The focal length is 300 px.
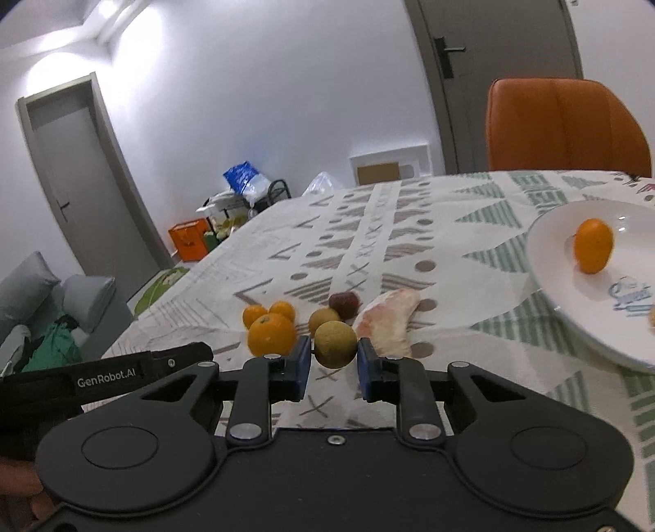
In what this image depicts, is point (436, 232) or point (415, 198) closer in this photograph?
point (436, 232)

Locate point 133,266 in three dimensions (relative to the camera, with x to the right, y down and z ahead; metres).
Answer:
(-1.781, -0.038, 2.258)

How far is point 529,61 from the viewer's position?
1032mm

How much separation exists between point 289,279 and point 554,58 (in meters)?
1.715

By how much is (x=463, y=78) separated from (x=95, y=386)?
67.16 inches

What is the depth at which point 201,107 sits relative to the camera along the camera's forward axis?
5.768ft

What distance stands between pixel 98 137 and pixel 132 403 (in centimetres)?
290.5

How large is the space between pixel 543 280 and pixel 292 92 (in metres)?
1.781

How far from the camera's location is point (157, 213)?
7.852 feet

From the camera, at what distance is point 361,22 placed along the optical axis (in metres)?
1.208

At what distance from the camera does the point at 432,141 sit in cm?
148.9

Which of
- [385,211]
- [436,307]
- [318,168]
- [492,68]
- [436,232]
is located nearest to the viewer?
[436,307]

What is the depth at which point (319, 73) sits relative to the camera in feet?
4.753

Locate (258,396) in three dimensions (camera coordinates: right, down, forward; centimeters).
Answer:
(-2.0, 3.2, 7.1)

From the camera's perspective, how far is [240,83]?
1.599m

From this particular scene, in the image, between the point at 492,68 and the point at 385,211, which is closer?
the point at 385,211

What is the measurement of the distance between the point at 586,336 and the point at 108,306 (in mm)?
1691

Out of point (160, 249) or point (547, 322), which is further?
point (160, 249)

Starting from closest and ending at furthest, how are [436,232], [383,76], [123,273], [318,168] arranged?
[436,232], [383,76], [318,168], [123,273]

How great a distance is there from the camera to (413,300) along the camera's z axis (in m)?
0.233

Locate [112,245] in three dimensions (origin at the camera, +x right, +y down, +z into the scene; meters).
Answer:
(-1.876, -0.212, 2.062)

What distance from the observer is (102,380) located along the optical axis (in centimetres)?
10.2

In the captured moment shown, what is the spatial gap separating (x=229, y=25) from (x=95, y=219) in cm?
179.0
